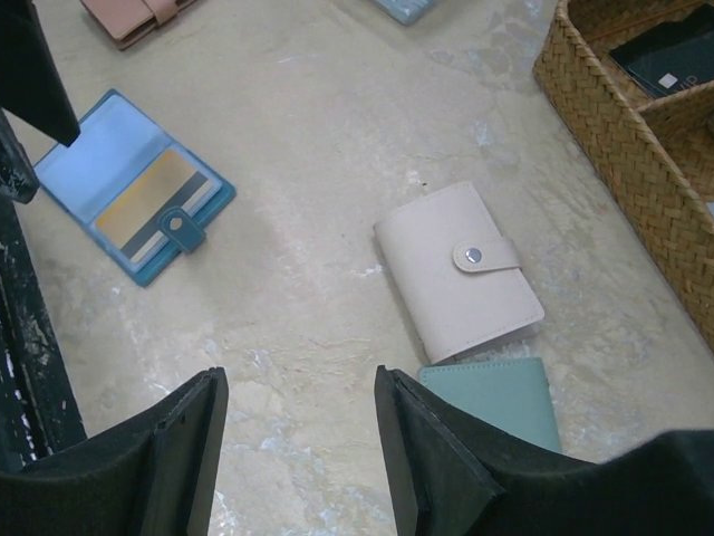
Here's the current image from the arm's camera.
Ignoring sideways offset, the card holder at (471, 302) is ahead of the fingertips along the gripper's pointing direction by 12.6 centimeters.
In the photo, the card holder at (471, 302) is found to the right of the gripper.
